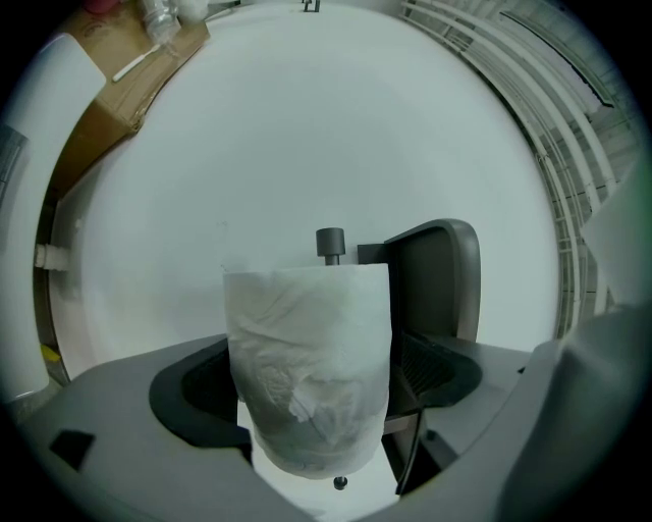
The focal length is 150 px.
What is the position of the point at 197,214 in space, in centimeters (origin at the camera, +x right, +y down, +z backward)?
(-14.0, -4.9, -13.5)

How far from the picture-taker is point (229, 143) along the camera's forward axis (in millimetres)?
143

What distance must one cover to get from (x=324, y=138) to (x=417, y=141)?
14.6cm

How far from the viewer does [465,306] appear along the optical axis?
0.234 ft

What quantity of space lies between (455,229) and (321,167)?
0.14m

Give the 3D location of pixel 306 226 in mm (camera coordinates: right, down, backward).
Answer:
(-20, -33, -151)

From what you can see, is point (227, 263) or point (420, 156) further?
point (420, 156)

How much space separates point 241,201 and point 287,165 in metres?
0.06

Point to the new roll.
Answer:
(308, 356)

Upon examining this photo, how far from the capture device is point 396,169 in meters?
0.17

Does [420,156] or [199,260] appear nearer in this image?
[199,260]

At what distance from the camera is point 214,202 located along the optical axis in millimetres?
139

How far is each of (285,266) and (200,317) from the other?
11.2cm

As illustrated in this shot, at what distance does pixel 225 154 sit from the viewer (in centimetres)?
14.2

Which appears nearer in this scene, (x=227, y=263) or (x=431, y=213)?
(x=227, y=263)

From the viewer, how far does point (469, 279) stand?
0.07 metres

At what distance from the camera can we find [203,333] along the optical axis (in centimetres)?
13.3

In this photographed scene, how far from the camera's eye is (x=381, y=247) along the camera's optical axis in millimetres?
157
